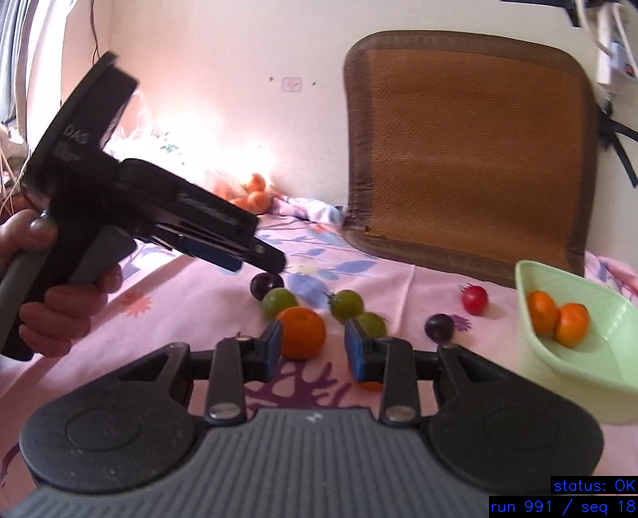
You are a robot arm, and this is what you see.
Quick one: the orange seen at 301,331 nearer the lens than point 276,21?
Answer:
Yes.
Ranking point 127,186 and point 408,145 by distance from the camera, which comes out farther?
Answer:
point 408,145
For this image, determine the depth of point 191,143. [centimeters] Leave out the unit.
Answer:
52
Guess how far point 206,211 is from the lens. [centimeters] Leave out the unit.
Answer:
15
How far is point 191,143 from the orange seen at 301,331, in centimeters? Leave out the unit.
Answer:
50
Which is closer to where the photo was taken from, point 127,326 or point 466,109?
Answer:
point 127,326
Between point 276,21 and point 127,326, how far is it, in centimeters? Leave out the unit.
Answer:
47
